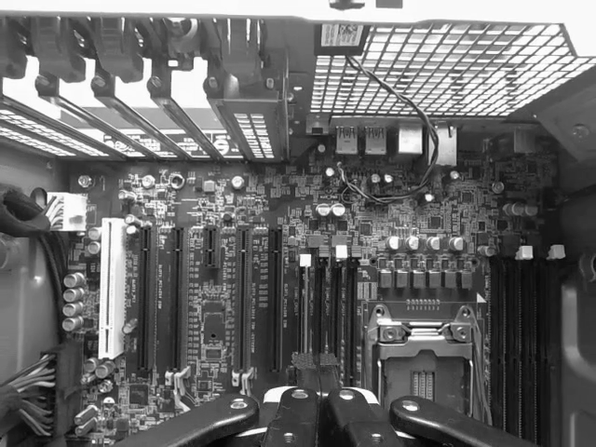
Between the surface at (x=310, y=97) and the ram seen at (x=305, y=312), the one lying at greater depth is the ram seen at (x=305, y=312).
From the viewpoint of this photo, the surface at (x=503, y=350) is twenty-three centimetres away.
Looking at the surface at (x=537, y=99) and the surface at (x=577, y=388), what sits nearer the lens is the surface at (x=537, y=99).
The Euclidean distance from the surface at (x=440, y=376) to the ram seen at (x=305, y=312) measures ten centimetres.
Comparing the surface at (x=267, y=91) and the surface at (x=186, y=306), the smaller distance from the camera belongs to the surface at (x=267, y=91).
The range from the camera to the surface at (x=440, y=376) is twenty-three centimetres.
